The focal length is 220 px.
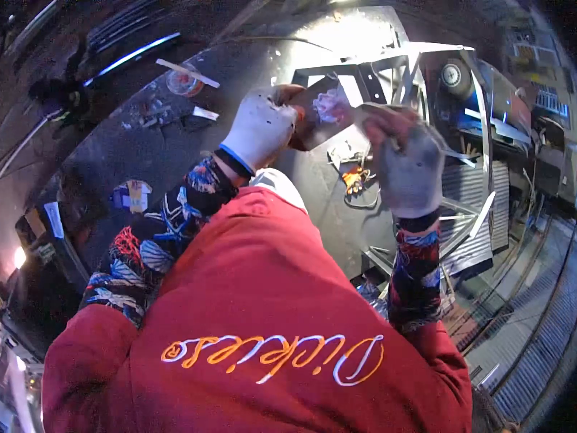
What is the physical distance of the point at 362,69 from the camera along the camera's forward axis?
64.4cm

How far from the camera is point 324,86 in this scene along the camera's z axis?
0.29 metres

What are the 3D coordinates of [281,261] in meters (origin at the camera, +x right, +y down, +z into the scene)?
(-0.009, 0.054, 0.265)

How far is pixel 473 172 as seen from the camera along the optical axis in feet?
7.82

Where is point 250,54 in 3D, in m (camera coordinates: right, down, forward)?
(-0.202, -0.961, 1.042)

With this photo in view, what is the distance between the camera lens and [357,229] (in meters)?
1.73

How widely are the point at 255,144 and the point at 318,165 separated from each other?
4.074 feet

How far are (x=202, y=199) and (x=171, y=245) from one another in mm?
71

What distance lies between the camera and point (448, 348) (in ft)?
0.59

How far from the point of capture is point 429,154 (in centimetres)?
18.2

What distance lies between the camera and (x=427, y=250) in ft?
0.81

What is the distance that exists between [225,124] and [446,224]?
80.67 inches

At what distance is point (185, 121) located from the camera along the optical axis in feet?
3.71

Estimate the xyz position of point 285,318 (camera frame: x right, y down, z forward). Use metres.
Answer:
(-0.002, 0.095, 0.191)

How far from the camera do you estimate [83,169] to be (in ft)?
3.28
